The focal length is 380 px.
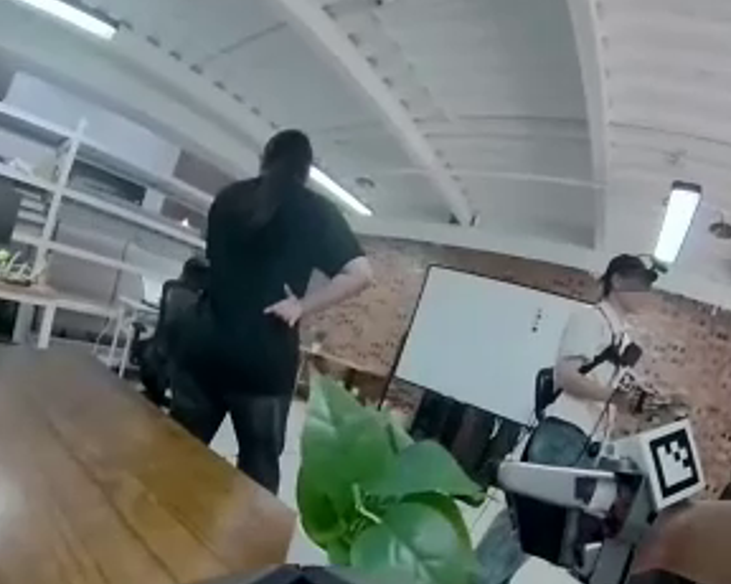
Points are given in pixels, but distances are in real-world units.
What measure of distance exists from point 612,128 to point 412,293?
277.2 cm

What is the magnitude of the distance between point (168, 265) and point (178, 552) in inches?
186.00

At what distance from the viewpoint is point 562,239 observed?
4.229 metres

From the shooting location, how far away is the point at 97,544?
9.57 inches

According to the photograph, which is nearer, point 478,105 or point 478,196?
point 478,105

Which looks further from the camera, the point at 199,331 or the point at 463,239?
the point at 463,239

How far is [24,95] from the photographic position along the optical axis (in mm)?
2805

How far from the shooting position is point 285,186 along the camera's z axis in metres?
1.136

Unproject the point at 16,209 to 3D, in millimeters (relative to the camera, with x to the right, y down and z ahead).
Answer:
(-2156, -655, 1909)

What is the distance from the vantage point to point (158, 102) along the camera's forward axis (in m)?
3.296

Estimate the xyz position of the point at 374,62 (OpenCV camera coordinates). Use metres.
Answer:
(0.103, -1.664, 2.742)

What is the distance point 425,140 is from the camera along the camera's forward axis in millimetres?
3519

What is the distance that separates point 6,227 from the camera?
6.082ft

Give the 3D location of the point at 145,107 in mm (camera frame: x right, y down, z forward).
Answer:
(-1939, -1813, 3213)

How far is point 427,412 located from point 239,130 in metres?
3.455

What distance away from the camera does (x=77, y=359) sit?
0.786 metres

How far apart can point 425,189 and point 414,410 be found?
97.74 inches

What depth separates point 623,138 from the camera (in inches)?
101.82

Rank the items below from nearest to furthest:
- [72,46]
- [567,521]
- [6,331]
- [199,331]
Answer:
[567,521], [199,331], [6,331], [72,46]

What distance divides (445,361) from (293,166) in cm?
200.2

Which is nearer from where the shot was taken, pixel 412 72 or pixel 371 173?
pixel 412 72

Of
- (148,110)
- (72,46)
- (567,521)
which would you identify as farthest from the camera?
(148,110)

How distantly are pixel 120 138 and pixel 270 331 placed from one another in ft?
12.358
